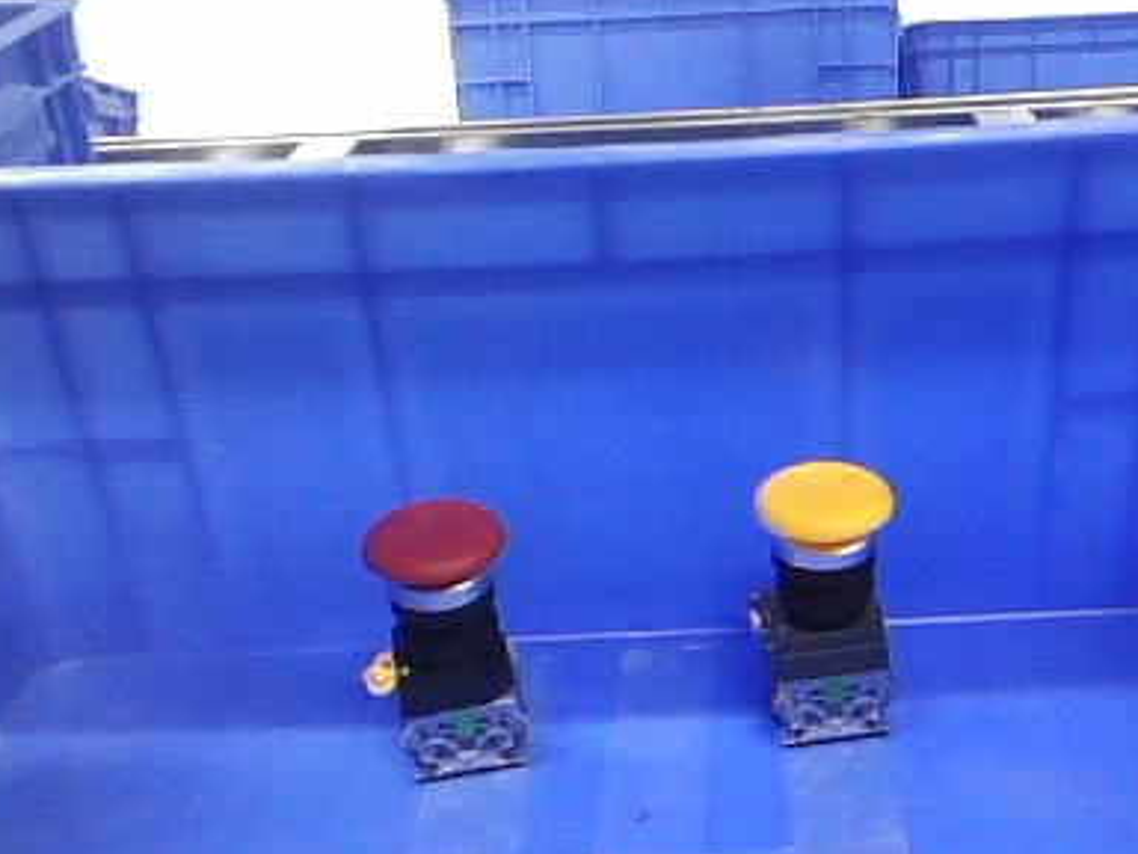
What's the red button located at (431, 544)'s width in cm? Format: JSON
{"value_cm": 3.7}
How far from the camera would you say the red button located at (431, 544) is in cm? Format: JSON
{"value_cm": 38.2}
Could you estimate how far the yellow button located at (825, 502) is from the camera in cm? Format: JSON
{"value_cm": 38.8}
